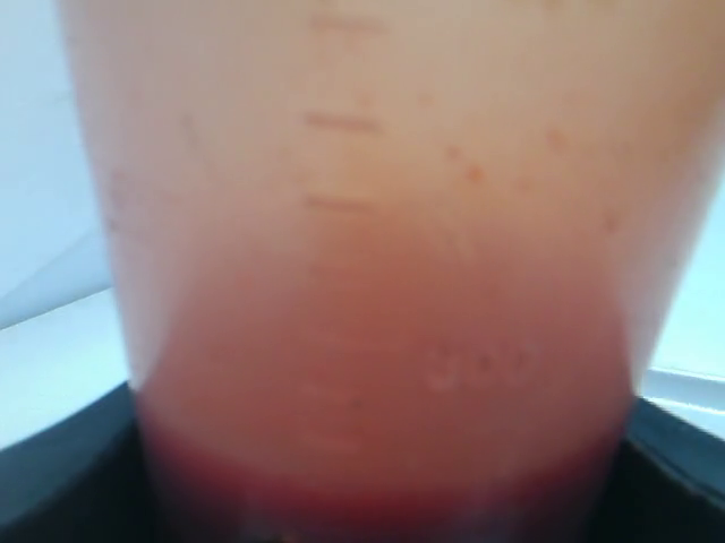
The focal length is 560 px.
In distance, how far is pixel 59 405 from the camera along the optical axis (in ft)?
1.13

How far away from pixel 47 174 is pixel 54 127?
33mm

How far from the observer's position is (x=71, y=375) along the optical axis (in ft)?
1.21

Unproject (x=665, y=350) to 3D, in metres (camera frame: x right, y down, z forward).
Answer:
(0.192, 0.066, 0.355)

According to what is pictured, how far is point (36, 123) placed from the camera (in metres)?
0.36

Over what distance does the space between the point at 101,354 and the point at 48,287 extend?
2.75 inches

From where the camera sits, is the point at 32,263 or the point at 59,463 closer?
the point at 59,463

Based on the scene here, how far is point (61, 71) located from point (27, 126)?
4.1cm

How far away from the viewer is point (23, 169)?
0.37 metres

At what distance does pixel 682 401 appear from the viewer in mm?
312

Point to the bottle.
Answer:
[374,225]

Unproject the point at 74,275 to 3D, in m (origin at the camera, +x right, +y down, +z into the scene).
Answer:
(-0.213, 0.022, 0.419)

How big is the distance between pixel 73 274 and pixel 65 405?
11.2cm

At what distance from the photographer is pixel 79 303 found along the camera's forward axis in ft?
1.45

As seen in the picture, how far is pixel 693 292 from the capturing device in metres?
0.40

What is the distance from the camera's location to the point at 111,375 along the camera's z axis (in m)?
0.37
